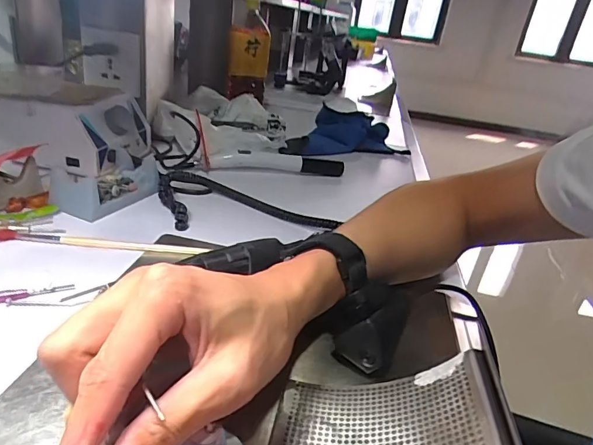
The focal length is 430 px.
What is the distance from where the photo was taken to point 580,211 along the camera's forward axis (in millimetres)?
300

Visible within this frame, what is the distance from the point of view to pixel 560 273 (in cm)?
63.1

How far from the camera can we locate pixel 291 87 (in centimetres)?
129.5

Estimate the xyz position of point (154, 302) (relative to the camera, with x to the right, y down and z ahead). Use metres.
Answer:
(-0.062, 0.035, 0.188)

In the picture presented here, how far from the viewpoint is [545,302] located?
643 millimetres

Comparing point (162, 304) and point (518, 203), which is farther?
point (518, 203)

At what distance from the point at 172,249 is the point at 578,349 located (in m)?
0.597

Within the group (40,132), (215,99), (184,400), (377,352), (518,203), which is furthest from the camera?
(215,99)

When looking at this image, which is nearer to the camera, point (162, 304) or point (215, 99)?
point (162, 304)

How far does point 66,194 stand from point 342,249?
289 millimetres

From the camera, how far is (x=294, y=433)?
0.227 meters

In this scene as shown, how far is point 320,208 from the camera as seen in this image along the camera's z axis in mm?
619

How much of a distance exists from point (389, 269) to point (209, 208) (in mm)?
261

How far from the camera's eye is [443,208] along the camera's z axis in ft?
1.214

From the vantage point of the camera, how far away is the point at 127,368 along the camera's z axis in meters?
0.175

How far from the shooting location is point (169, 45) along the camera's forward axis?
0.747 metres

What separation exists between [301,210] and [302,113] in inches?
19.53

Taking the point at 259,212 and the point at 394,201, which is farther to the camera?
the point at 259,212

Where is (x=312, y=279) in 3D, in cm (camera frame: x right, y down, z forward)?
(0.9, 3.4, 26.0)

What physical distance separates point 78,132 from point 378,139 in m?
0.514

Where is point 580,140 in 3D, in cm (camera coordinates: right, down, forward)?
(21.0, -6.1, 33.0)

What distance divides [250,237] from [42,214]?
220 millimetres

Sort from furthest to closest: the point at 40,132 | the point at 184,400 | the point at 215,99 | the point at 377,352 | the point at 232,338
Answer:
1. the point at 215,99
2. the point at 40,132
3. the point at 377,352
4. the point at 232,338
5. the point at 184,400
